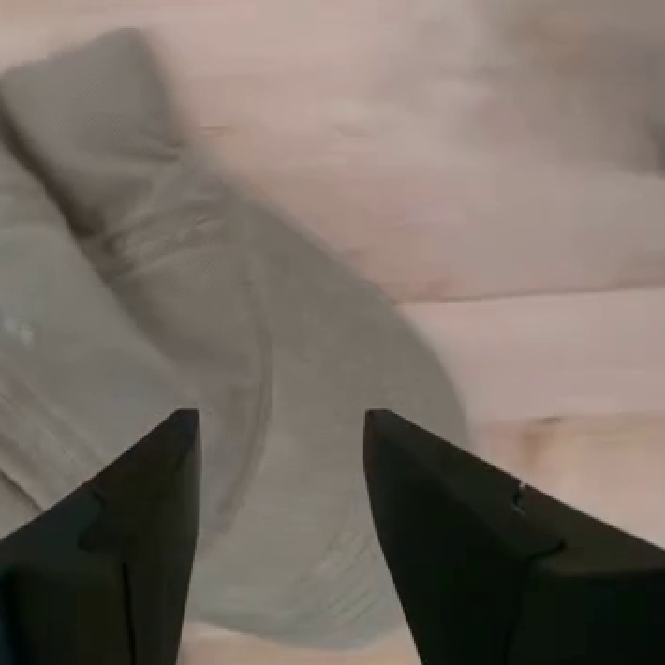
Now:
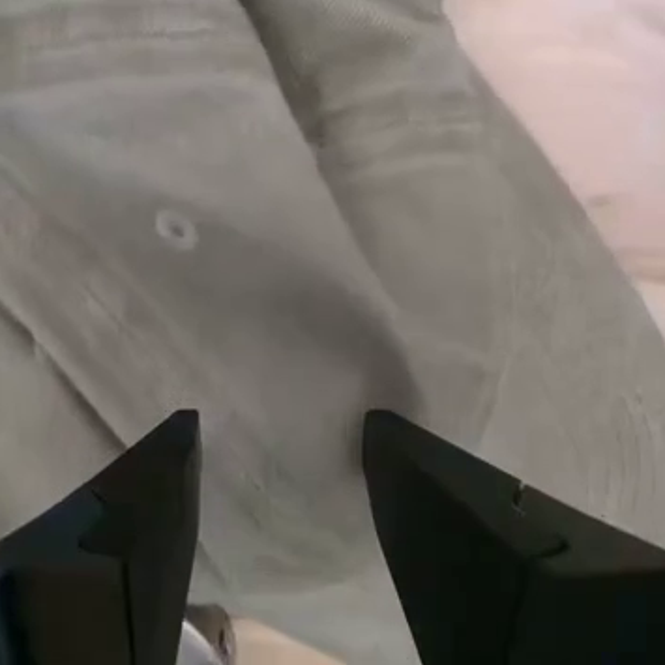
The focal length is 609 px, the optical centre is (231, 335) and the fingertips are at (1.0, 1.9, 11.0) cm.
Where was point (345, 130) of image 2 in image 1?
[123, 244]
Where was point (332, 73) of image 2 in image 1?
[107, 209]
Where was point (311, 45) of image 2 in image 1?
[90, 194]
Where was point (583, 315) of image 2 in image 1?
[336, 332]
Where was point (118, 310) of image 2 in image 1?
[6, 390]
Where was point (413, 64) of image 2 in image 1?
[156, 194]
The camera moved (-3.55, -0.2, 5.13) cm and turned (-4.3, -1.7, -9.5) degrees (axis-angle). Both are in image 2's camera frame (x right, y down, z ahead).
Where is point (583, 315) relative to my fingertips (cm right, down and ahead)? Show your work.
Match in image 1: (336, 332)
Lens distortion: small
Corrected for the turn = (336, 332) rotated by (4.3, 1.7, 9.5) degrees = (358, 305)
Parallax in x = 358 - 583 = -225 px
Pixels from centre = 358 - 231 = 127 px
Depth = (focal length * move right - pixels from centre * move ahead) / parallax = (609 * (-3.55) - 127 * 5.13) / (-225) = (-2161.95 - 651.51) / (-225) = -2813.46 / (-225) = 12.5 cm
Right of the camera = (x - centre x) * depth / focal length = (583 - 231) * 12.5 / 609 = 7.2 cm
Down from the camera = (y - centre y) * depth / focal length = (315 - 335) * 12.5 / 609 = -0.4 cm
From the fingertips = (right, down, depth) - fingertips = (7.2, -0.4, 12.5) - (1.0, 1.9, 11.0) = (6.2, -2.3, 1.5) cm
If I closed now, would that point be between the fingertips? no
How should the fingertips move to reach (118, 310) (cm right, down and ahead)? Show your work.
Match in image 1: (6, 390)
Lens distortion: small
Corrected for the turn = (6, 390) rotated by (4.3, 1.7, 9.5) degrees = (24, 308)
Parallax in x = 24 - 118 = -94 px
Pixels from centre = 24 - 231 = -207 px
Depth = (focal length * move right - pixels from centre * move ahead) / parallax = (609 * (-3.55) - (-207) * 5.13) / (-94) = (-2161.95 - (-1061.91)) / (-94) = -1100.04 / (-94) = 11.7 cm
Right of the camera = (x - centre x) * depth / focal length = (118 - 231) * 11.7 / 609 = -2.2 cm
Down from the camera = (y - centre y) * depth / focal length = (310 - 335) * 11.7 / 609 = -0.5 cm
From the fingertips = (right, down, depth) - fingertips = (-2.2, -0.5, 11.7) - (1.0, 1.9, 11.0) = (-3.2, -2.4, 0.7) cm
If I closed now, would that point be between the fingertips? no
